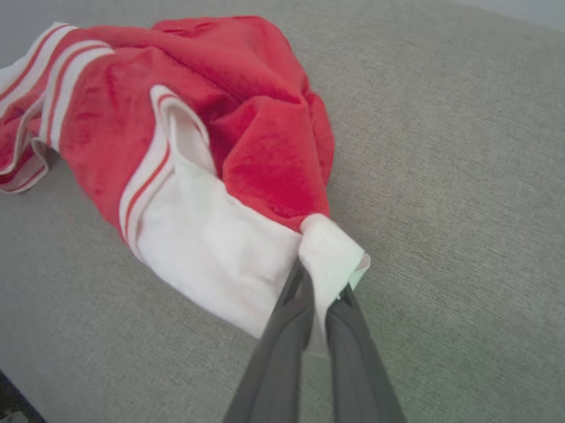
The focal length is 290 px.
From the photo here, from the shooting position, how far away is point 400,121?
0.657 feet

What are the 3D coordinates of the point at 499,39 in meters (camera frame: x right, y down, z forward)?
(0.188, -0.150, 0.230)

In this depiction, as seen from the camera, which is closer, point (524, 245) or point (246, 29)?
point (524, 245)

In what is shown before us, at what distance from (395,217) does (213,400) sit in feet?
0.477

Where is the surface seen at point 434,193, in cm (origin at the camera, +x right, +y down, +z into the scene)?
(9.5, -1.1, 17.5)

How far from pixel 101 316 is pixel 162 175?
4.93 inches

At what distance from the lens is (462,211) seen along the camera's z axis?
16.7cm

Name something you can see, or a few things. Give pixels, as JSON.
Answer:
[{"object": "white sleeve", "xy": [215, 253]}]

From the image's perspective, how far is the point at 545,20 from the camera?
0.263 m

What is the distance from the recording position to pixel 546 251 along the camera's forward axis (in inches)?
5.93

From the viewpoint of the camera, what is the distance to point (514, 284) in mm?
148

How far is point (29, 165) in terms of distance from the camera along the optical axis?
245 millimetres

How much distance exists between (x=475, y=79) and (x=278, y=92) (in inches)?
6.70

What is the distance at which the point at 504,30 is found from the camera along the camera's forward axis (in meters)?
0.236

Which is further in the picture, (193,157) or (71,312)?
(71,312)

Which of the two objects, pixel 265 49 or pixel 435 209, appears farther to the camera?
pixel 265 49

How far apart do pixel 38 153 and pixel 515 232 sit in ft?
1.115

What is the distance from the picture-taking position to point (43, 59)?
0.811 feet
